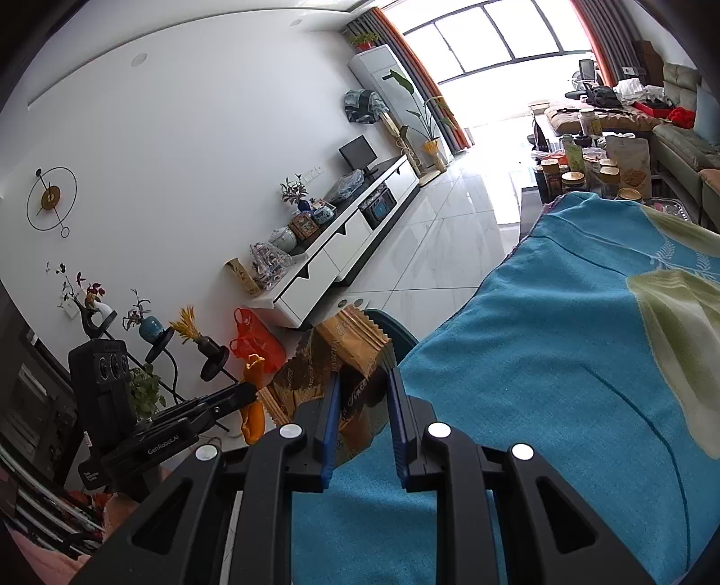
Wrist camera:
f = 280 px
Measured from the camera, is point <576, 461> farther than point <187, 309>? No
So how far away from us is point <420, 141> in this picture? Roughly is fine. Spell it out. Two hundred sixty-three centimetres
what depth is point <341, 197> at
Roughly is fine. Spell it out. Two hundred ten centimetres
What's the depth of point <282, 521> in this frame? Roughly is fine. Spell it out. Five centimetres
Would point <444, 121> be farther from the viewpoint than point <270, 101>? Yes
